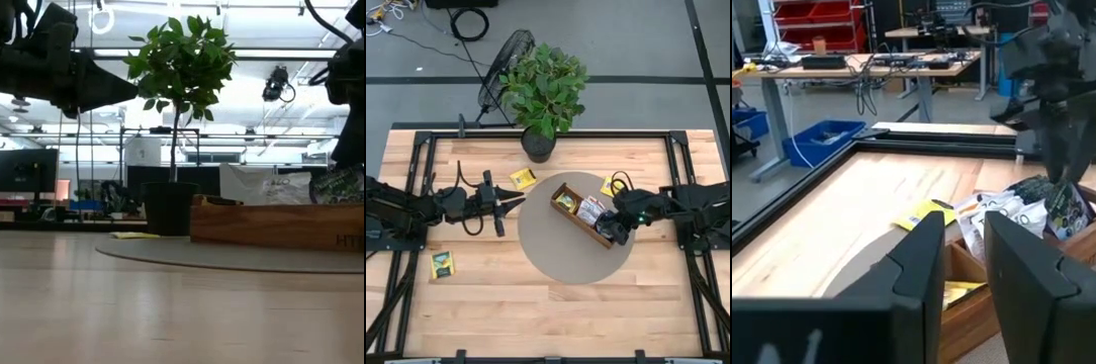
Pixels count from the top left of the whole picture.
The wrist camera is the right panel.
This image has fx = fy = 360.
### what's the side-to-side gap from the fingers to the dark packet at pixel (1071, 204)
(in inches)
Right by 4.7 in.

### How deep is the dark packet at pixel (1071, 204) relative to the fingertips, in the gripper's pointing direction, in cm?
About 21.2 cm.

